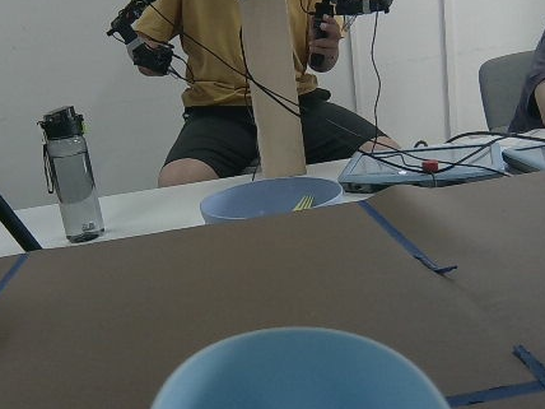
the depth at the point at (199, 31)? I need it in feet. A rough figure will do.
6 ft
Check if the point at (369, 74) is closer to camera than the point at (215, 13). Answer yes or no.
no
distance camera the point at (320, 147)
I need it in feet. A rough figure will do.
5 ft
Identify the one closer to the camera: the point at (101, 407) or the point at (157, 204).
the point at (101, 407)
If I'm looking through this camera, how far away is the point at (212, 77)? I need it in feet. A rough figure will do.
6 ft
